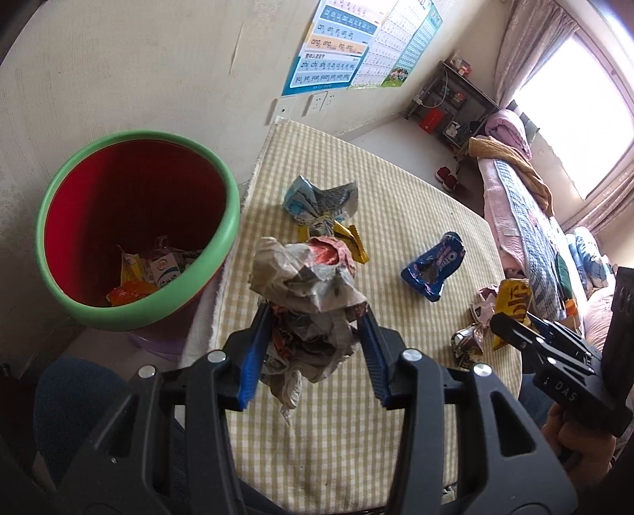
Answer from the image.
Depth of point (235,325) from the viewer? Point (235,325) sits about 20.1 cm away.
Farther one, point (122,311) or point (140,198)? Point (140,198), it's more distant.
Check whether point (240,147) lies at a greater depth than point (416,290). yes
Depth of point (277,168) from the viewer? Roughly 31.9 cm from the viewpoint.
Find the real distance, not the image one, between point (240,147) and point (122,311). That's roughly 57.6 cm.
